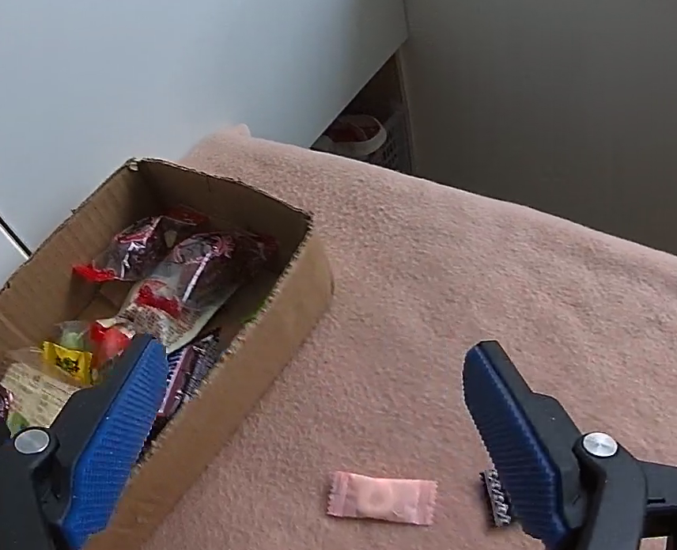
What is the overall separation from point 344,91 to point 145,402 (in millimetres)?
570

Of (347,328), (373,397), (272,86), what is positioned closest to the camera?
(373,397)

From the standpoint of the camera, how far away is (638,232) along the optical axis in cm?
71.6

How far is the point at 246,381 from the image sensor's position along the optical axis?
226 millimetres

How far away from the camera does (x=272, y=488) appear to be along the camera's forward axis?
0.726 feet

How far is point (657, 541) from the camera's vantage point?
0.165 metres

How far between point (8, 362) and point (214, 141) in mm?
253

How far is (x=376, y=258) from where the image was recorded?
0.970ft

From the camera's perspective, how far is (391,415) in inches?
9.23

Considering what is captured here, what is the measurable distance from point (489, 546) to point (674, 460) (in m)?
0.099

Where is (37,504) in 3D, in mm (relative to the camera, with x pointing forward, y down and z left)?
(58, 36, 44)

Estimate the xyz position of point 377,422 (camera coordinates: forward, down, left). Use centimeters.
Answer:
(23.4, 7.3, -2.0)

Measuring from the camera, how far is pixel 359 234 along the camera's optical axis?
0.309 m

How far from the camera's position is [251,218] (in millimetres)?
281

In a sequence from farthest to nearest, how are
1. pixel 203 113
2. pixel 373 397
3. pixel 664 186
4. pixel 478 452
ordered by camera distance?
pixel 664 186 > pixel 203 113 > pixel 373 397 > pixel 478 452

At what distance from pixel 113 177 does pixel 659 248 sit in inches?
32.36

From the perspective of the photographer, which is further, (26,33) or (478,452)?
(26,33)

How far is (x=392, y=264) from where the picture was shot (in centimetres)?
29.0

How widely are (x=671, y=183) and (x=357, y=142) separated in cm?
51.0

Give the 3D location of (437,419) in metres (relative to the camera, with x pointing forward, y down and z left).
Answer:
(0.229, 0.071, -0.049)

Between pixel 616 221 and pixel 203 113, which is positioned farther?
pixel 616 221

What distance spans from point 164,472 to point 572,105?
686mm
